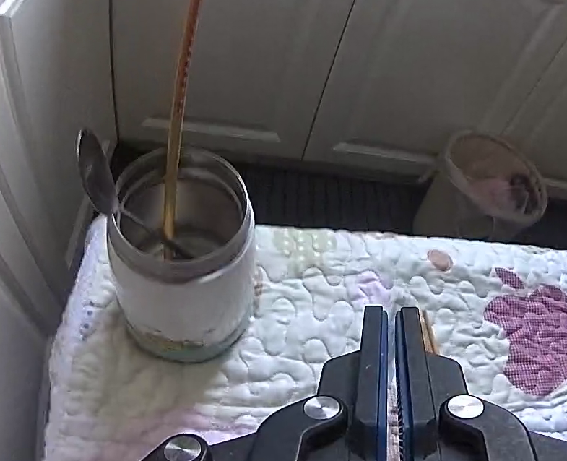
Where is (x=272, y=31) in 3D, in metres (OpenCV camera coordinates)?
(-0.034, -0.372, 0.785)

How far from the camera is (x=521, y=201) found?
929 millimetres

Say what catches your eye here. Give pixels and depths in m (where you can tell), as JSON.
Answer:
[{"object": "white steel-rimmed jar", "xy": [183, 264], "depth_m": 0.230}, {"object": "metal spoon", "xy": [97, 181], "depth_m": 0.213}, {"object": "quilted mat", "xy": [321, 293], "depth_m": 0.367}, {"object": "small waste bin", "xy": [490, 184]}]

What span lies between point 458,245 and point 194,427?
303 mm

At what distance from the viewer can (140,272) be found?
0.23 m

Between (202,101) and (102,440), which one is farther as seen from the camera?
(202,101)

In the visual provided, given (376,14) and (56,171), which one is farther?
(376,14)

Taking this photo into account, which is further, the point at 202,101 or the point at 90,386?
the point at 202,101

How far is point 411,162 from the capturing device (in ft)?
3.47

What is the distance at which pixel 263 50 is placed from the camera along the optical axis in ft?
2.69

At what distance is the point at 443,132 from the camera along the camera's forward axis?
98.5cm

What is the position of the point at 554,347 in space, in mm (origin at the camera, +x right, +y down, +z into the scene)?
(259, 119, 366)

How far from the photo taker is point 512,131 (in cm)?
96.8

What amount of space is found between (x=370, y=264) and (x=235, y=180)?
0.571 ft

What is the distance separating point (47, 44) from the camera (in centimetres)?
51.5

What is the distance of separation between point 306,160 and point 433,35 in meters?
0.44

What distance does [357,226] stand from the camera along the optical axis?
1.06 meters

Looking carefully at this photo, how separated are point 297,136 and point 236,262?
0.80 meters
